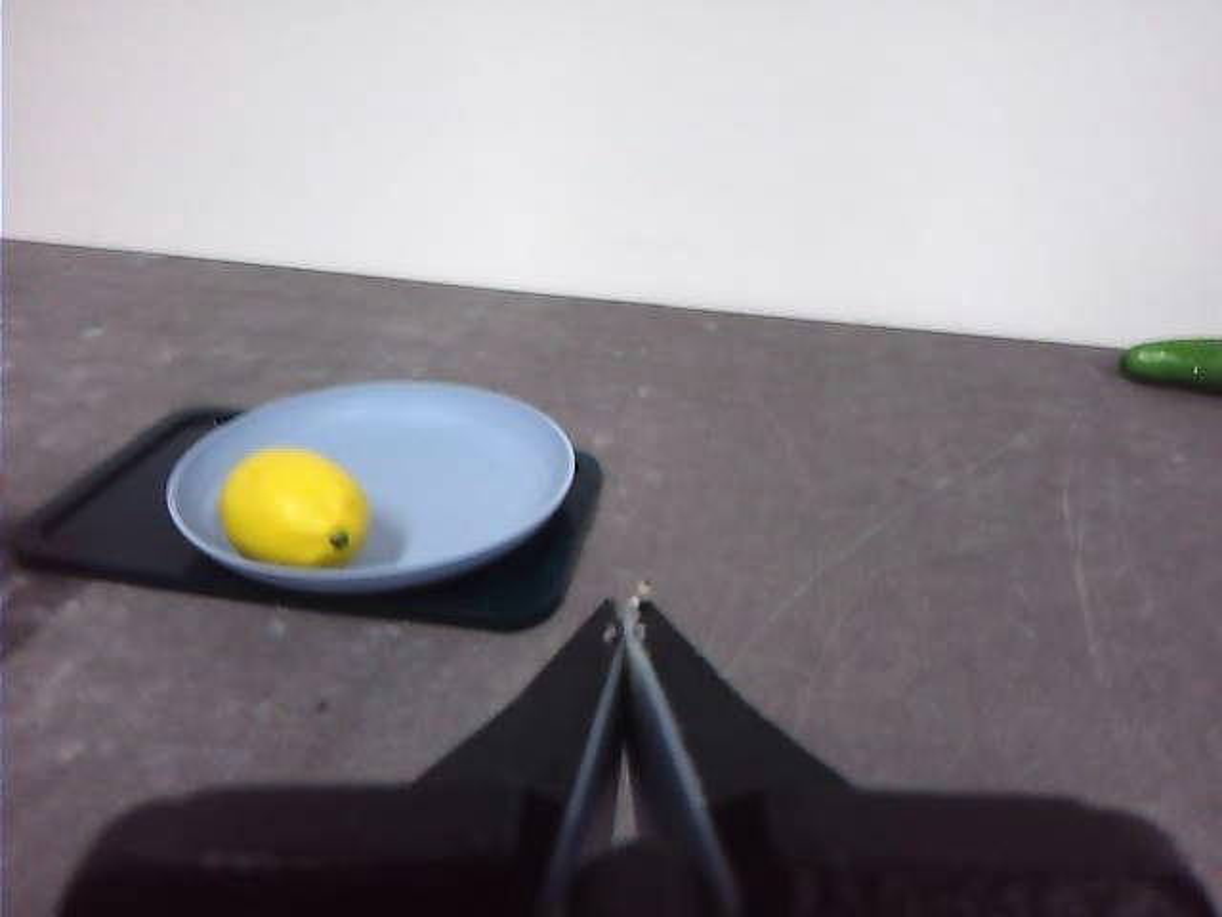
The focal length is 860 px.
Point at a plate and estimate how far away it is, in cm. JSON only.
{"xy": [461, 467], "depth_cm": 48.6}
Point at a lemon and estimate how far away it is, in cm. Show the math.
Position in the image: (294, 511)
Edge pixels: (220, 499), (370, 515)
Span in pixels = √((370 - 220)² + (515 - 499)²) = 151 px
Actual span ≈ 6.4 cm
Depth = focal length × actual span / span in pixels = 860 × 6.4 / 151 = 36.5 cm
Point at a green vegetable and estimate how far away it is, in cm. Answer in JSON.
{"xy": [1190, 363], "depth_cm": 65.3}
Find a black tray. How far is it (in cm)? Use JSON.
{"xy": [107, 530], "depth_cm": 42.7}
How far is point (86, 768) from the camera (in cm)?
31.1
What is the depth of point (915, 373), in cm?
66.8
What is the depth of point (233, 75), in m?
0.744
